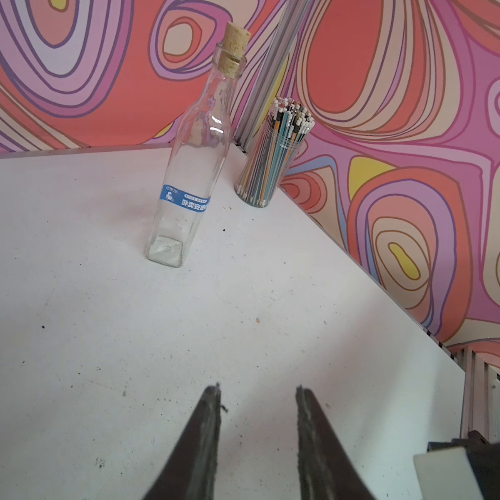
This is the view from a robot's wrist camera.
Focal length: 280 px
(1) For a 0.04 m opening, is the pencil cup narrow enough? Return a boolean.
Solution: false
(2) how big is the pencil cup lengthwise
Reply in plain English.
Solution: Measured end to end, the pencil cup is approximately 0.157 m.
(3) How do the blue label and the pencil cup compare, which is closer to the camera? Reply in plain English.
Solution: Comparing how far the blue label and the pencil cup are from the camera, the nearer is the blue label.
